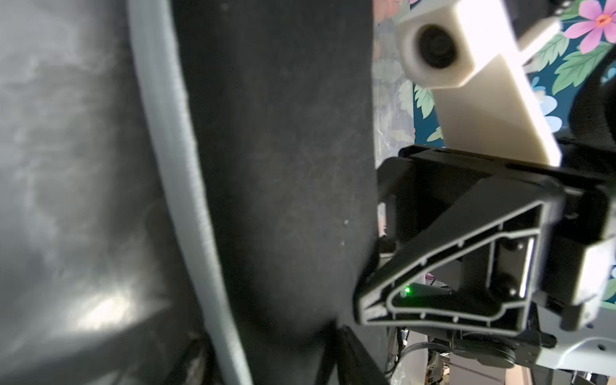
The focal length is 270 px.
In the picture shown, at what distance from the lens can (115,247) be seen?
0.227ft

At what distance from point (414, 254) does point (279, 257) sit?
0.181ft

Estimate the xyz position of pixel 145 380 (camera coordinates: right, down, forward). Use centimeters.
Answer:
(-5.1, 5.6, 7.9)

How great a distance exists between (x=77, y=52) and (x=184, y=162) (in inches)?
1.48

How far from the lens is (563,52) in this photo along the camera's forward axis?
0.485m

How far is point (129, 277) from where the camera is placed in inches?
2.88

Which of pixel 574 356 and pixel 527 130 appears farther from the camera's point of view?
pixel 574 356

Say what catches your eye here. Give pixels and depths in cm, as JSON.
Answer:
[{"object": "sleeve", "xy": [274, 155], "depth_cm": 6.5}]

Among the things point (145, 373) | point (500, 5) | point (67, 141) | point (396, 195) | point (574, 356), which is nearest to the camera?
point (67, 141)

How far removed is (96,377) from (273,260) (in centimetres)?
5.7

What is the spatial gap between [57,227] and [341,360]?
8.6cm

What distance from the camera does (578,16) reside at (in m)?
0.462

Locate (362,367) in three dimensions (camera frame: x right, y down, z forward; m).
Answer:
(0.015, 0.045, 0.076)

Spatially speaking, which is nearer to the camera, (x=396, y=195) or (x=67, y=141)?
(x=67, y=141)

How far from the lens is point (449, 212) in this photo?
10.5cm

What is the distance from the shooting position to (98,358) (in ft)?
0.219

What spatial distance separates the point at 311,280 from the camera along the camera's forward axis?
3.24 inches

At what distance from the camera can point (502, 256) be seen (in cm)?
10.5
